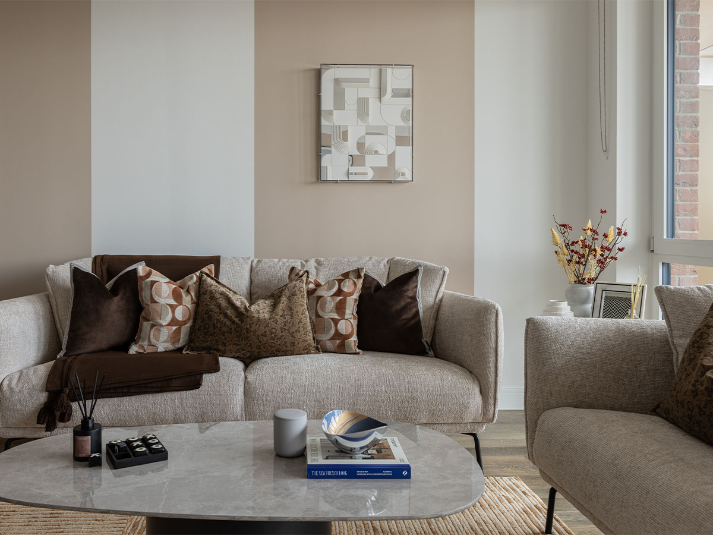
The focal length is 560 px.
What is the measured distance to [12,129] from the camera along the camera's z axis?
3148 millimetres

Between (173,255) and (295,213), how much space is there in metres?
0.74

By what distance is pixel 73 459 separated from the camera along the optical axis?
1419 millimetres

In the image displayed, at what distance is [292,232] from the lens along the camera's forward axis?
3307 millimetres

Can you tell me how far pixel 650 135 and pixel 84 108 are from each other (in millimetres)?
3160

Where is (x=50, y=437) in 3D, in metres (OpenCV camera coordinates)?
(-0.87, 0.49, 1.61)

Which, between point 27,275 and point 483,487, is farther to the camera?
point 27,275

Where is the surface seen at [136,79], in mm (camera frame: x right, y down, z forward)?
(-1244, -1066, 3199)

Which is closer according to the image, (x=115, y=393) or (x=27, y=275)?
(x=115, y=393)

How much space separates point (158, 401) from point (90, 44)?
2158 millimetres

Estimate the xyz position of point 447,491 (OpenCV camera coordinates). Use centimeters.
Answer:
(20, 50, 125)

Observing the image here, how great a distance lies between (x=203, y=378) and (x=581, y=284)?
6.12ft

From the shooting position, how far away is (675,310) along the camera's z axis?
5.98 ft

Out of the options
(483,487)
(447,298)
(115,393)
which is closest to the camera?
(483,487)

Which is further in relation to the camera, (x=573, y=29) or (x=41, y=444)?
(x=573, y=29)

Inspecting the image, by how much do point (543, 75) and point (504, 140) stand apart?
0.45 meters

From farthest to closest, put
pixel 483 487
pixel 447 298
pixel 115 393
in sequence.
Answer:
1. pixel 447 298
2. pixel 115 393
3. pixel 483 487

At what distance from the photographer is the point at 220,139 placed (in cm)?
326

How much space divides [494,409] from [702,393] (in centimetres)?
93

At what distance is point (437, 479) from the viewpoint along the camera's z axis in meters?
1.31

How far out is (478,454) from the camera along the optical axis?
2299mm

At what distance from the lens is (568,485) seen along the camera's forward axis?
1.55 m

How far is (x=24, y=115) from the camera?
10.3ft
